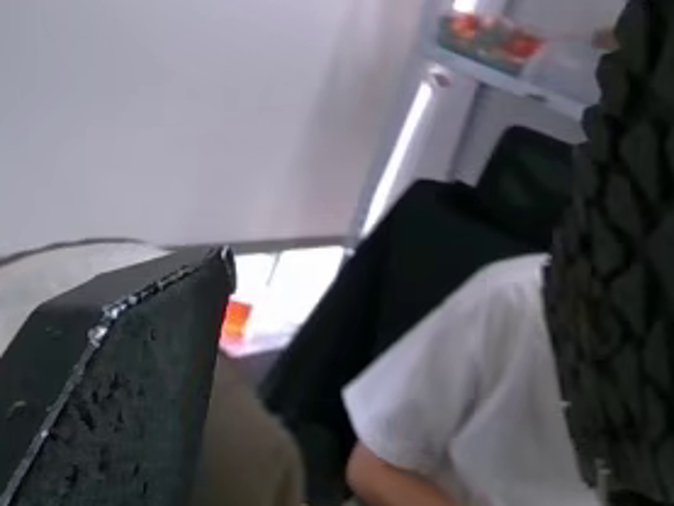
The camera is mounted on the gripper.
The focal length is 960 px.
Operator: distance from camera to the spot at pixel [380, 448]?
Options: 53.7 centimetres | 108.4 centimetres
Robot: 108.4 centimetres
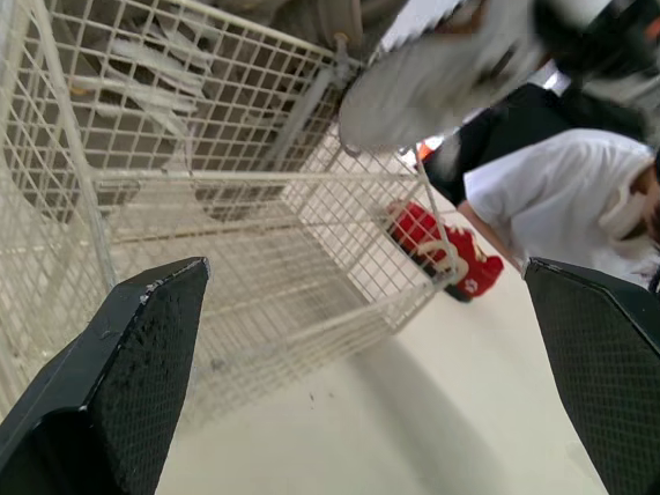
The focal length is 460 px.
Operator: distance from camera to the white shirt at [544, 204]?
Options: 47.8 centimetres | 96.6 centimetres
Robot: 96.6 centimetres
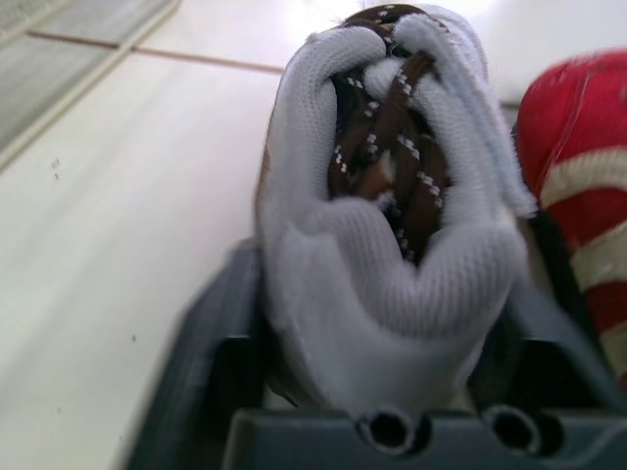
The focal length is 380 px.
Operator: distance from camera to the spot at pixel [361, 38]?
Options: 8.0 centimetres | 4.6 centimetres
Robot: 8.0 centimetres
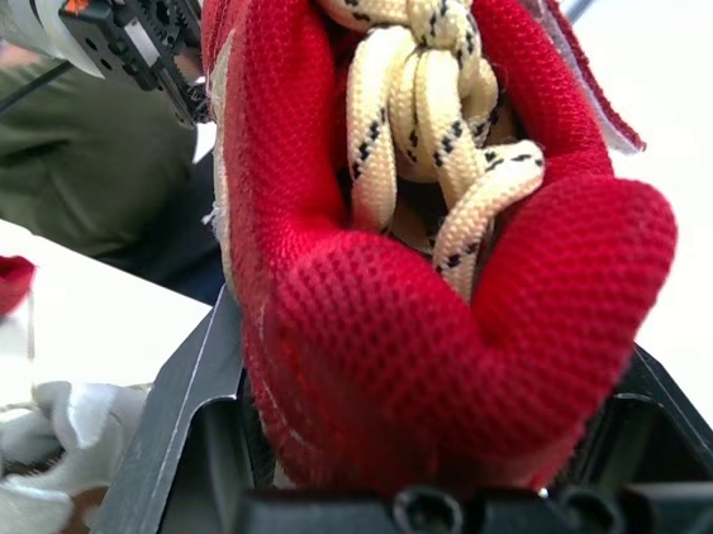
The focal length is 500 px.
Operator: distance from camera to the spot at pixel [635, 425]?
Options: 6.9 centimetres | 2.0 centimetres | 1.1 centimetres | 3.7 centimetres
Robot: 6.9 centimetres
